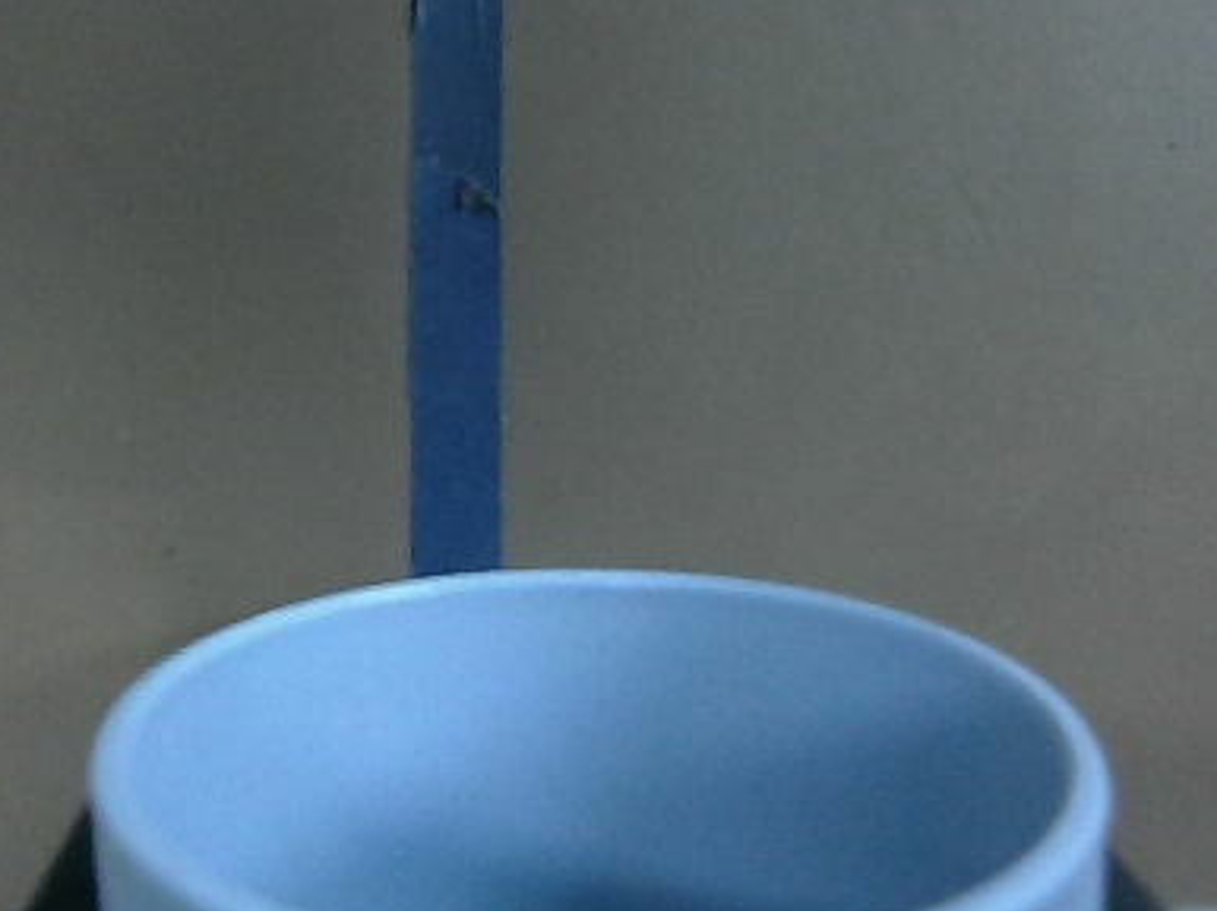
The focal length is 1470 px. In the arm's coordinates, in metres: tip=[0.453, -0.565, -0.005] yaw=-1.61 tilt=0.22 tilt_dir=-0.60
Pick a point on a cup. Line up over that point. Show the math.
Cup: pixel (548, 798)
Spot straight below the gripper: (555, 802)
Error right in the picture ≈ -0.003 m
Error up in the picture ≈ 0.004 m
Picture right, in the arm's axes = (cos(yaw), sin(yaw)) = (cos(-1.61), sin(-1.61)) = (-0.039, -0.999)
Picture up, in the arm's axes = (-sin(yaw), cos(yaw)) = (0.999, -0.039)
Move = error right × picture right + error up × picture up = -0.003 × (-0.039, -0.999) + 0.004 × (0.999, -0.039) = (0.004, 0.003) m
New position = tip + move = (0.453, -0.565) + (0.004, 0.003) = (0.457, -0.562) m
Distance to move = √(0.004² + 0.003²) = 0.005 m
Lined up already (within 0.02 m)? 0.005 < 0.02, so yes
